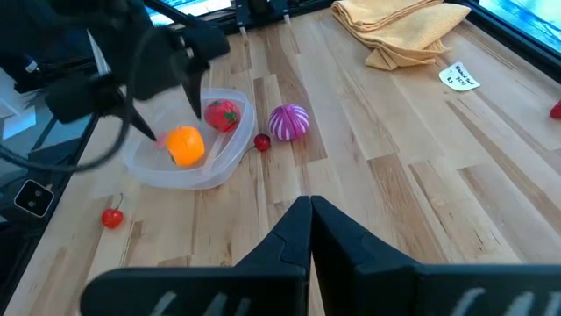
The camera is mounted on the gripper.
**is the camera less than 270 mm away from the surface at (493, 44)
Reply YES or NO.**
NO

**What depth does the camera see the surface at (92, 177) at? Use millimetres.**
About 438 mm.

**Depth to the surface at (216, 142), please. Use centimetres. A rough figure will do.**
Maybe 44 cm.

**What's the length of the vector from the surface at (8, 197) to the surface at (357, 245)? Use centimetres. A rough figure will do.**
Roughly 48 cm.

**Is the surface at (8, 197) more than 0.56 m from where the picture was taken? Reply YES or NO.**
NO

